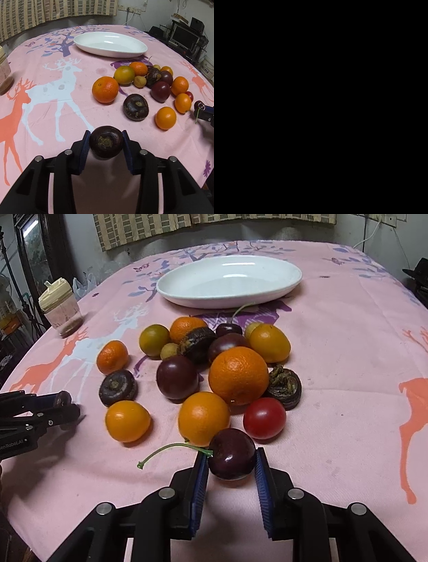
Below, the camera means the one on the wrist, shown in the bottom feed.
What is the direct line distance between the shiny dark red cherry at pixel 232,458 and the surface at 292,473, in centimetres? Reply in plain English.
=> Going straight from the shiny dark red cherry at pixel 232,458 to the surface at 292,473 covers 4.7 centimetres.
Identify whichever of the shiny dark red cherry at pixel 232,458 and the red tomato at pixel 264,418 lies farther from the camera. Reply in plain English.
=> Comparing how far the shiny dark red cherry at pixel 232,458 and the red tomato at pixel 264,418 are from the camera, the farther is the red tomato.
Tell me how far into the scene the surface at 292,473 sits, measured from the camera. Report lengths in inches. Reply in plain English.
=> The surface at 292,473 is at a depth of 4.9 inches.
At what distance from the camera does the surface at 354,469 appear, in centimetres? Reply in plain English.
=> In camera coordinates, the surface at 354,469 has a depth of 11.3 centimetres.
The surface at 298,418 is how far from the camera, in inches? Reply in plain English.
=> From the viewpoint of this photo, the surface at 298,418 is 6.1 inches away.
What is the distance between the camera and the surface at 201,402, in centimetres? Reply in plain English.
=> The camera sees the surface at 201,402 at a depth of 14.1 centimetres.
